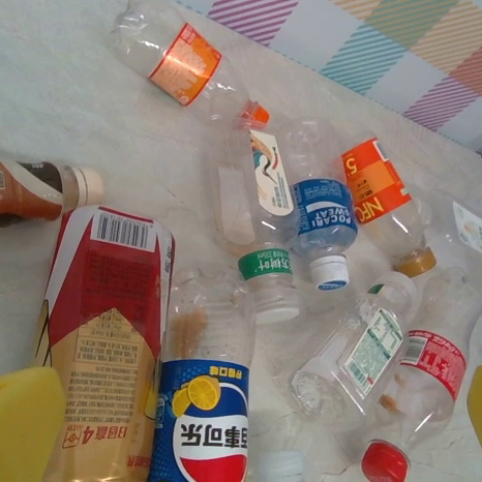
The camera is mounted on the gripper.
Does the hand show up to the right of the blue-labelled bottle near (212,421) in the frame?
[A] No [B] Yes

B

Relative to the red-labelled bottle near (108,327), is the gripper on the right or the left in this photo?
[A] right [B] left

A

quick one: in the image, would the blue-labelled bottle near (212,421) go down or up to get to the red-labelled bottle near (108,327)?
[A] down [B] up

B

